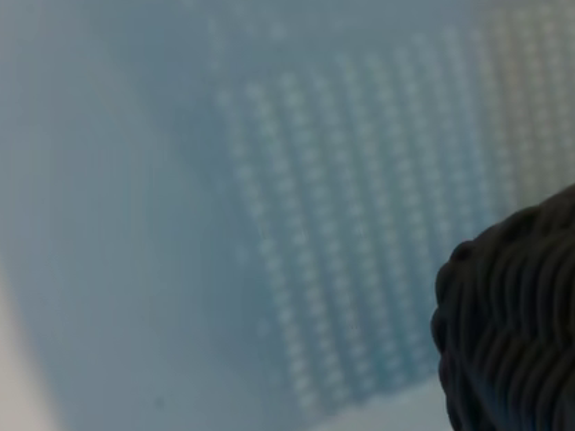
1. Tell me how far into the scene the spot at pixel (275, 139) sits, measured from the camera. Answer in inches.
9.9 inches
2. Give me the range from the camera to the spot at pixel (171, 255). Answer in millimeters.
240 millimeters
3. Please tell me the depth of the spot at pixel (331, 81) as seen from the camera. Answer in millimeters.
261 millimeters
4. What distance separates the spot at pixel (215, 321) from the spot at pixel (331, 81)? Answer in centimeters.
9.5 centimeters
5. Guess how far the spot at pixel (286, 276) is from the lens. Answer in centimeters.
26.0 centimeters
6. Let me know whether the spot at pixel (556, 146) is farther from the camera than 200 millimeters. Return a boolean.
true
